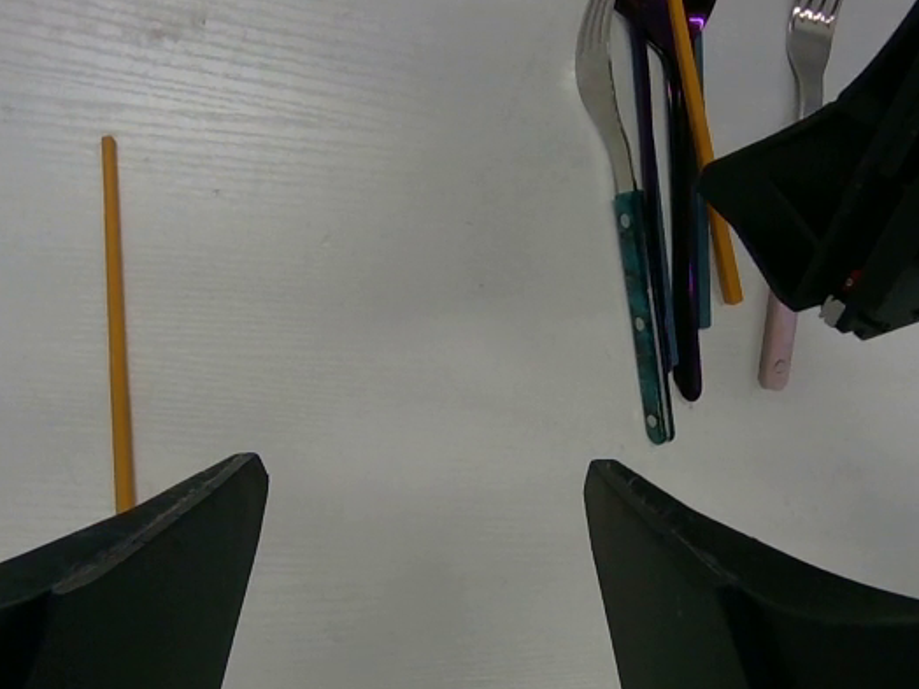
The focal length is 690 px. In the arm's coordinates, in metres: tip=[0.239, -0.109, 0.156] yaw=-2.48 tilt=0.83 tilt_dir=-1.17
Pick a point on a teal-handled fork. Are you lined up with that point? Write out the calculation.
Teal-handled fork: at (591, 53)
Spot straight below the gripper: (346, 402)
Offset right in the picture ≈ 0.104 m
Offset up in the picture ≈ 0.148 m
Picture right, in the arm's axes = (cos(yaw), sin(yaw)) = (cos(-2.48), sin(-2.48)) = (-0.789, -0.614)
Picture up, in the arm's axes = (-sin(yaw), cos(yaw)) = (0.614, -0.789)
Move = offset right · picture right + offset up · picture up = 0.104 · (-0.789, -0.614) + 0.148 · (0.614, -0.789) = (0.009, -0.181) m
Target = tip + move = (0.239, -0.109) + (0.009, -0.181) = (0.248, -0.290) m
Distance to move = √(0.009² + (-0.181)²) = 0.181 m
Lined up (within 0.02 m)? 0.181 ≥ 0.02, so no
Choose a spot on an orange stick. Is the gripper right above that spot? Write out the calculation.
Orange stick: at (113, 223)
Spot straight below the gripper: (346, 402)
Offset right in the picture ≈ -0.087 m
Offset up in the picture ≈ 0.070 m
Picture right, in the arm's axes = (cos(yaw), sin(yaw)) = (cos(-2.48), sin(-2.48)) = (-0.789, -0.614)
Picture up, in the arm's axes = (-sin(yaw), cos(yaw)) = (0.614, -0.789)
Move = offset right · picture right + offset up · picture up = -0.087 · (-0.789, -0.614) + 0.070 · (0.614, -0.789) = (0.112, -0.002) m
Target = tip + move = (0.239, -0.109) + (0.112, -0.002) = (0.351, -0.111) m
Distance to move = √(0.112² + (-0.002)²) = 0.112 m
Lined up (within 0.02 m)? 0.112 ≥ 0.02, so no
